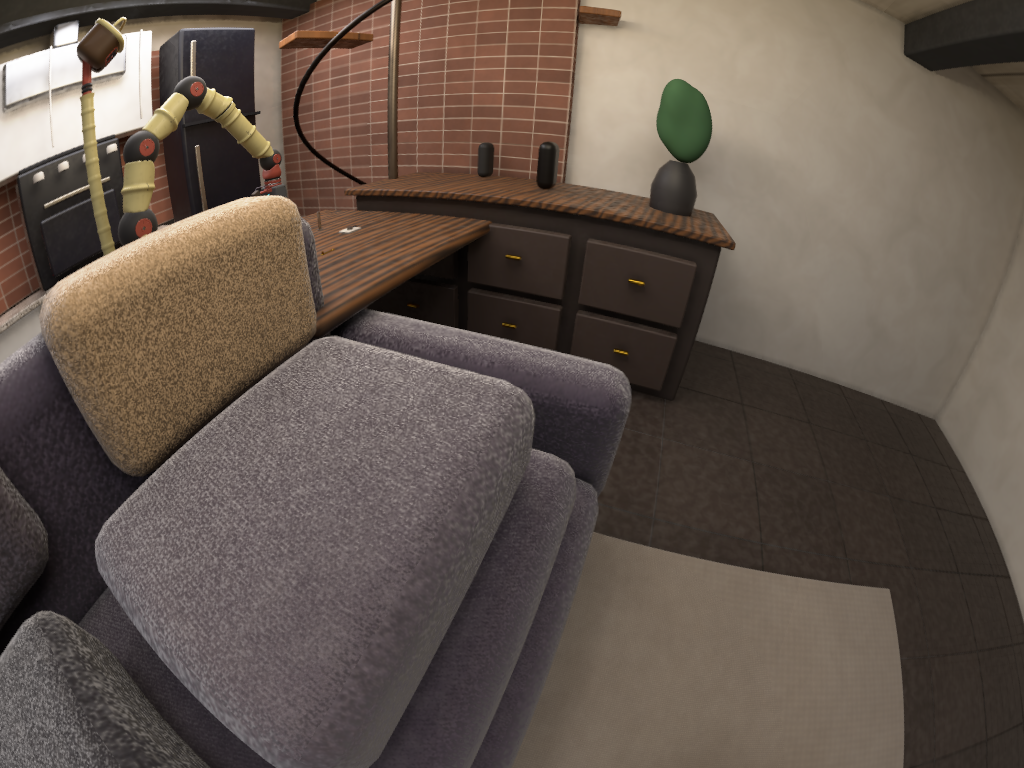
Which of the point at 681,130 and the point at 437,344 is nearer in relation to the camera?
the point at 437,344

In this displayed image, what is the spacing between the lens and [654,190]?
1.810 m

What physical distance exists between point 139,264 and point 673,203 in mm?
2100

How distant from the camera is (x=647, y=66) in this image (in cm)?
177.4

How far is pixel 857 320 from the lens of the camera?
206.9 centimetres

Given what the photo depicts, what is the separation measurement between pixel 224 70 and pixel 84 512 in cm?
288.1

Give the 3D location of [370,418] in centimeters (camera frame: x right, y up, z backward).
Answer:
(-21.6, -5.3, -57.7)

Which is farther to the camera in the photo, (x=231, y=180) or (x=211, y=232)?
(x=231, y=180)

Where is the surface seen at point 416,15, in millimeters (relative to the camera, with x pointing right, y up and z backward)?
(-674, 2601, -1877)

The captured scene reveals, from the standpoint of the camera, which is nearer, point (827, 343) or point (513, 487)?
point (513, 487)

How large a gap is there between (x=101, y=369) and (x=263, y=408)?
309 millimetres

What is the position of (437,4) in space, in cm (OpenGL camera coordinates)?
(-51.2, 261.0, -179.8)

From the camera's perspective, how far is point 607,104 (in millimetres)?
2007

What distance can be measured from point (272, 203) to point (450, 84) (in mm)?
2225

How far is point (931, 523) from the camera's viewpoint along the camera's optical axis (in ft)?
4.124

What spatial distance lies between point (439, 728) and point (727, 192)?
9.125ft

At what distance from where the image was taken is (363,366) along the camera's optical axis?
27.04 inches

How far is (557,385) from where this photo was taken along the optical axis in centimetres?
94.9

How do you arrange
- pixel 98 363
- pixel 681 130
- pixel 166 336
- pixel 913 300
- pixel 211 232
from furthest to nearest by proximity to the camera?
1. pixel 913 300
2. pixel 681 130
3. pixel 211 232
4. pixel 166 336
5. pixel 98 363

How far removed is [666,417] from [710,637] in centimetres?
117.0

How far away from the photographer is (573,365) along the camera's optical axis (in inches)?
38.72

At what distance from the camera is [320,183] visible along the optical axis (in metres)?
2.918

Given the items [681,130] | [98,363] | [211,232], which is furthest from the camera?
[681,130]
